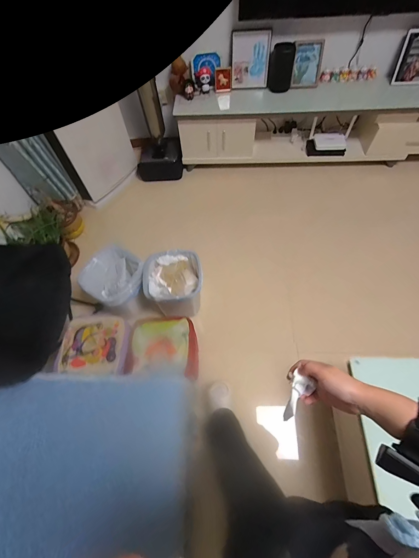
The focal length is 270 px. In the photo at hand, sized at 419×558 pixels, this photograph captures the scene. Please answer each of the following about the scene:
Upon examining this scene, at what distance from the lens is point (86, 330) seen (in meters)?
1.12

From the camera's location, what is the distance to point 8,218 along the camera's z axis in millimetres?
1407

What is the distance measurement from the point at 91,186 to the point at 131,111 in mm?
490

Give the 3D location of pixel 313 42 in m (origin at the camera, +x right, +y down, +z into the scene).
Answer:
(0.510, -1.158, 1.327)

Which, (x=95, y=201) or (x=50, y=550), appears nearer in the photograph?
(x=50, y=550)

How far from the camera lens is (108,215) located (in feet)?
5.94

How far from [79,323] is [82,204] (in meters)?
0.89

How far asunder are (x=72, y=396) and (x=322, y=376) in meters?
0.76

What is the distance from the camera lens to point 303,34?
4.288ft

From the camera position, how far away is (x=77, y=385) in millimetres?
856

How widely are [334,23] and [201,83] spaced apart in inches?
26.70

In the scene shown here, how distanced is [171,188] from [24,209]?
0.89 meters

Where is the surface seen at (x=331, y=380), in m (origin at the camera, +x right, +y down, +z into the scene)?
(0.186, 0.156, 0.415)

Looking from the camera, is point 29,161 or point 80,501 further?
point 29,161

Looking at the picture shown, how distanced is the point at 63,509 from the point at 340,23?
2.10 meters

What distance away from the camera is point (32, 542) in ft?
2.20

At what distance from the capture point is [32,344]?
1.21m

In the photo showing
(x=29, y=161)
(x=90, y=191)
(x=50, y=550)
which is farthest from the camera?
(x=90, y=191)

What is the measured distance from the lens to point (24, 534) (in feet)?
2.23

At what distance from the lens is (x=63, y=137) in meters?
1.35

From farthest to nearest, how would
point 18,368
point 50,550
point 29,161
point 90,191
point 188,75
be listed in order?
point 90,191
point 188,75
point 29,161
point 18,368
point 50,550

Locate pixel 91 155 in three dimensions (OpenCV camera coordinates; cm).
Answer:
(-67.5, -71.1, 155.4)
